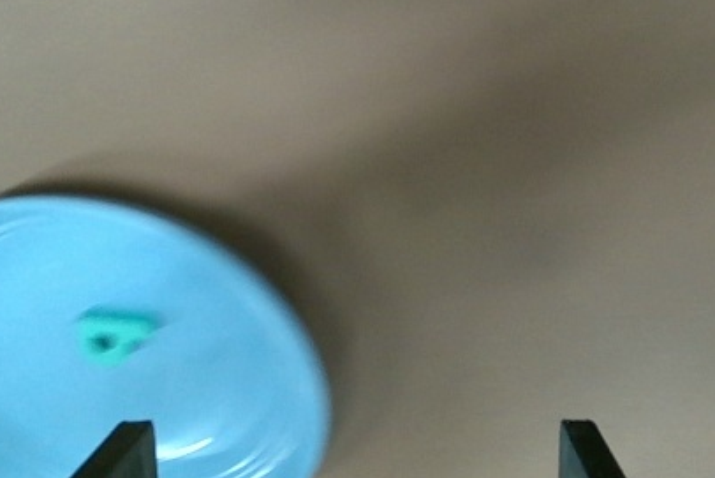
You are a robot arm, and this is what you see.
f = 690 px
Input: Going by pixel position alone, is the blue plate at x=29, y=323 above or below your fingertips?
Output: above
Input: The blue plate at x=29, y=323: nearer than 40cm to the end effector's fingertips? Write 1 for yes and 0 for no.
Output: 1
